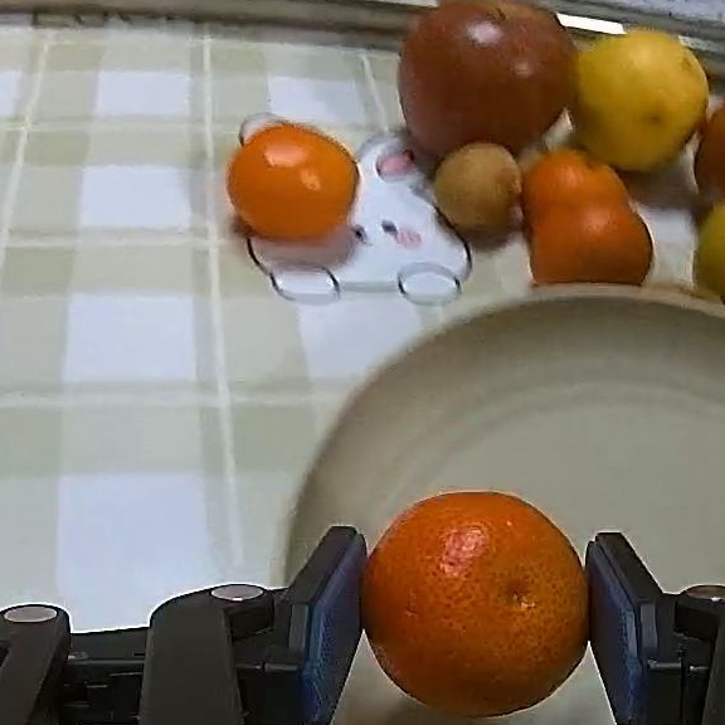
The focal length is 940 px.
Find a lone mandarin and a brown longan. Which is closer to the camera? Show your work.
Lone mandarin: at (293, 179), depth ≈ 25.8 cm
Brown longan: at (478, 189), depth ≈ 28.7 cm
Compare the depths: 25.8 < 28.7
Closer: lone mandarin
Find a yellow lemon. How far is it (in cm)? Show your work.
Location: (640, 97)
Edges: (640, 30), (640, 175)
Apparent span = 175 − 30 = 145 px
Real span ≈ 5.1 cm
Depth = focal length × real span / apparent span = 940 × 5.1 / 145 = 33.1 cm
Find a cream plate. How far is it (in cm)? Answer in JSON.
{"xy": [614, 387], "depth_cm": 25.1}
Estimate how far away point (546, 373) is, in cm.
24.4
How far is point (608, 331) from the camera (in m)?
0.250
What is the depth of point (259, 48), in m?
0.349
